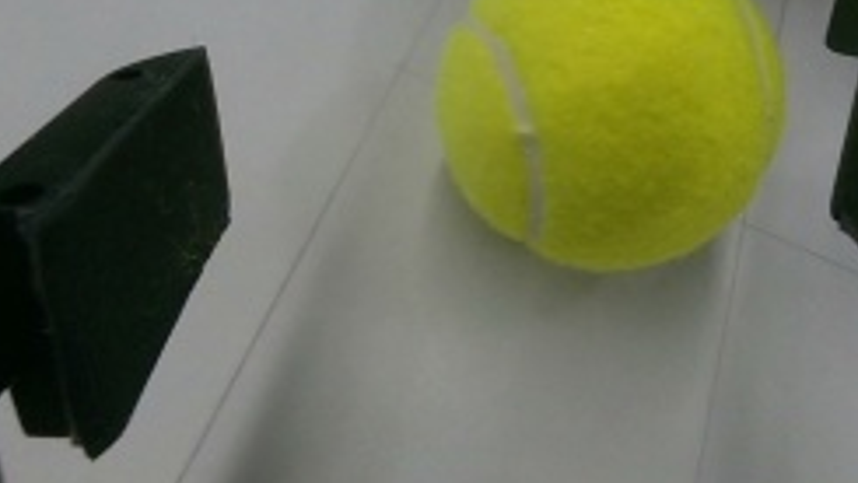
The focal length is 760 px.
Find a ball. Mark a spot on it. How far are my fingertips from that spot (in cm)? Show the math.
Where the fingertips would meet: at (516, 125), depth ≈ 10.8 cm
Ball: at (611, 99), depth ≈ 12.0 cm
Forward = object depth - fingertip depth = 12.0 - 10.8 = 1.2 cm
Right of the fingertips ≈ 1.6 cm
Down from the fingertips ≈ -0.5 cm
Distance = √(forward² + right² + down²) = √(1.2² + 1.6² + (-0.5)²) = 2.1 cm
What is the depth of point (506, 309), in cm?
16.1
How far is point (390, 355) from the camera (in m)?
0.15
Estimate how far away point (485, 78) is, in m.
0.13
